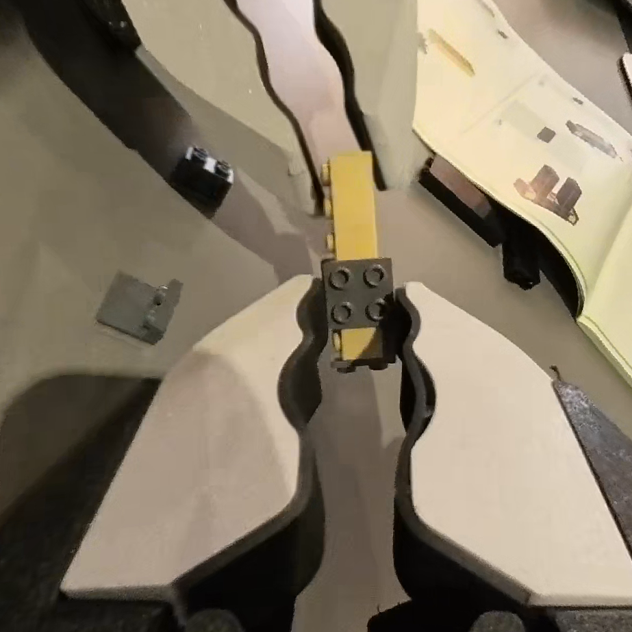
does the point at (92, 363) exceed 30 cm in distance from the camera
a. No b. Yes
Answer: a. No
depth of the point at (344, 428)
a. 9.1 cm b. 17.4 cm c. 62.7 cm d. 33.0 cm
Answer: b. 17.4 cm
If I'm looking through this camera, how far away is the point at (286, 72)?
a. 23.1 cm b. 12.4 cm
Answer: a. 23.1 cm
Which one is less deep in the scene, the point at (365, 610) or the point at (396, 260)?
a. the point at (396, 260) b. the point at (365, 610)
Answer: b. the point at (365, 610)
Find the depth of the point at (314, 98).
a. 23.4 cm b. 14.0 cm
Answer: a. 23.4 cm
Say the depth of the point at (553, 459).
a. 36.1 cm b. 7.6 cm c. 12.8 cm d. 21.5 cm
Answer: b. 7.6 cm
